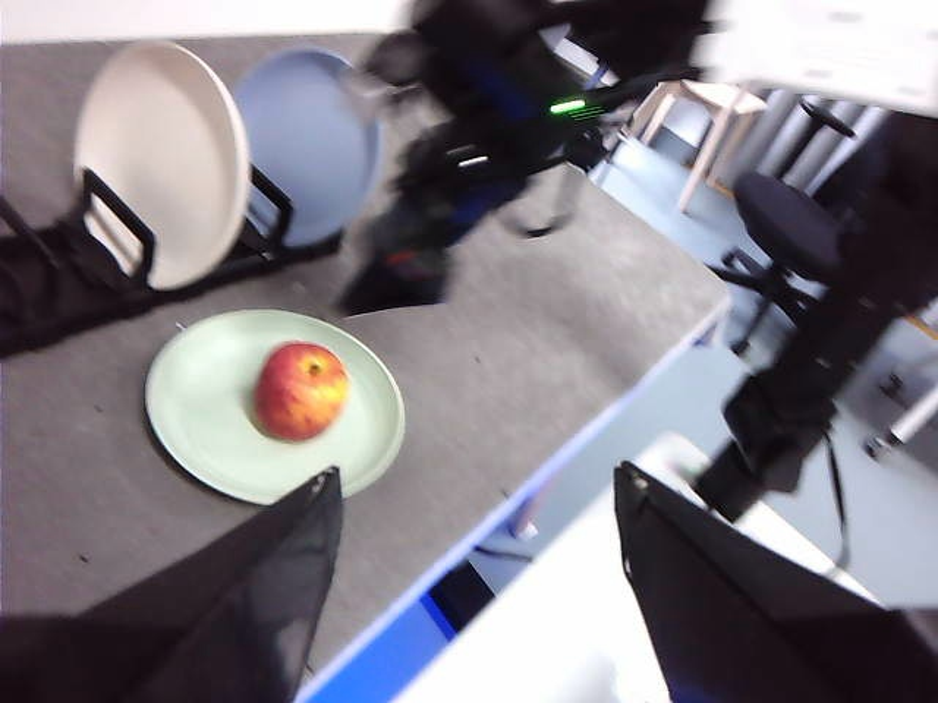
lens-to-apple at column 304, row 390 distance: 20.4 inches
